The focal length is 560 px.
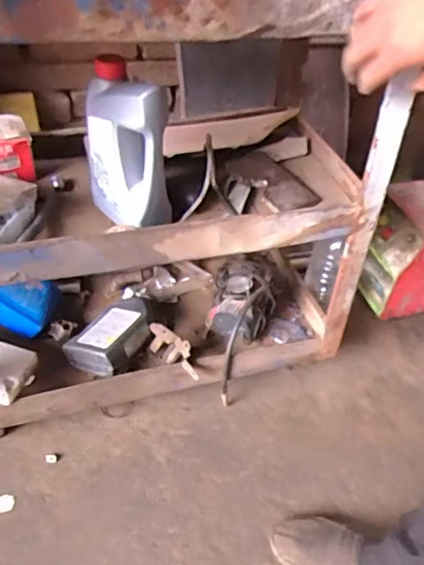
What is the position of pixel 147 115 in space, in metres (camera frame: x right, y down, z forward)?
(-0.080, -0.207, 0.700)

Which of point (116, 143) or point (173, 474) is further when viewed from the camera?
point (173, 474)

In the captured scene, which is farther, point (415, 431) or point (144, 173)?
point (415, 431)

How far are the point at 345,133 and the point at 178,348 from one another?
2.351 feet

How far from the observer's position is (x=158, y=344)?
102.2cm

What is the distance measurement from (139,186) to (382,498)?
0.682 meters

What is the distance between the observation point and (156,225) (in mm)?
787

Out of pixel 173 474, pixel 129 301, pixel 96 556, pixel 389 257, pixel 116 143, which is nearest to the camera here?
pixel 116 143

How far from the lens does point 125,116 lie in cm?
72.1

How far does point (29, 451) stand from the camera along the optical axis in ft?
3.125

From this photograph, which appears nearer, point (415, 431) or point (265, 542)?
point (265, 542)

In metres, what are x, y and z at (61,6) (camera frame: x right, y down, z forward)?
(-0.141, -0.259, 0.534)

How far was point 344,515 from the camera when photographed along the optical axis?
0.934m

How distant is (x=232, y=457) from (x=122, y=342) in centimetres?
28.9

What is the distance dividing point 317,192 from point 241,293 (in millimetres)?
234

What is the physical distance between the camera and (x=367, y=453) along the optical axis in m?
1.044

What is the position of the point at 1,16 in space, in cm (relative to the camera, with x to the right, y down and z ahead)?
(-19.1, -24.0, 51.6)

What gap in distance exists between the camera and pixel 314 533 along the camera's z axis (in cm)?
87.0

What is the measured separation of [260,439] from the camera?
1026 millimetres

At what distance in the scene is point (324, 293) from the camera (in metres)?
1.172

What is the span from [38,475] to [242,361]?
39.9 centimetres

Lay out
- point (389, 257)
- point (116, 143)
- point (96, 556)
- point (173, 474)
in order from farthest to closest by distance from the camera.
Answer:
point (389, 257), point (173, 474), point (96, 556), point (116, 143)

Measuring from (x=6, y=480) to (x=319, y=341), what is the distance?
0.603m
